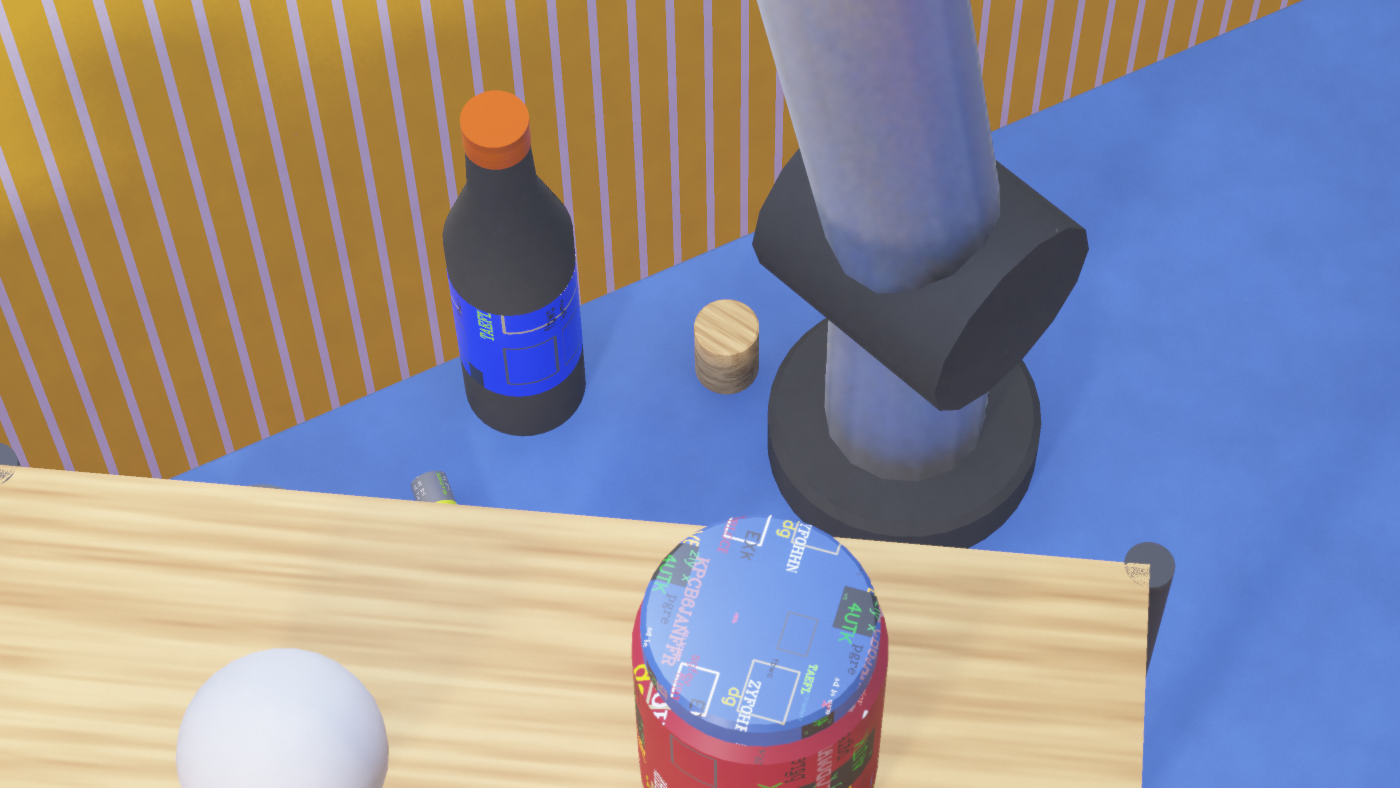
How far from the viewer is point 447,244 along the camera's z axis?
1444 mm

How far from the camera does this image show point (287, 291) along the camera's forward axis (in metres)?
2.124

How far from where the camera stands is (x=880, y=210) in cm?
126.7

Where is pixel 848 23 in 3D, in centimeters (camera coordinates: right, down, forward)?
(5.2, -13.0, 111.6)

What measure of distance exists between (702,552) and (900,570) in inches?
5.83

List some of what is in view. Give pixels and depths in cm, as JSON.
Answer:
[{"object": "jar", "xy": [759, 661], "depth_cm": 101.8}, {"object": "cylinder", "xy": [726, 346], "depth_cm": 153.5}]

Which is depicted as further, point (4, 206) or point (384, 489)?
point (4, 206)

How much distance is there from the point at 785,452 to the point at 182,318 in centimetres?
69.9

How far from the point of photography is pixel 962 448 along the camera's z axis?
4.912 ft

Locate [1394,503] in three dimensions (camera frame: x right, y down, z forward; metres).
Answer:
(0.336, 0.053, 1.534)

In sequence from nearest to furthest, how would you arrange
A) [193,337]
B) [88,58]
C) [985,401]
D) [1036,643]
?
1. [1036,643]
2. [985,401]
3. [88,58]
4. [193,337]

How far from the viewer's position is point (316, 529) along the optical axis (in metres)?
1.177

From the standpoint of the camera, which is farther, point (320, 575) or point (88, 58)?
point (88, 58)

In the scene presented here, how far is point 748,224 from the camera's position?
2334mm

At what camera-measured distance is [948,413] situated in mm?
1454

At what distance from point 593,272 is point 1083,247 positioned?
3.072ft

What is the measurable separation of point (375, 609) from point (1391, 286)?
25.65 inches

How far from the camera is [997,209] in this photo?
1334 mm
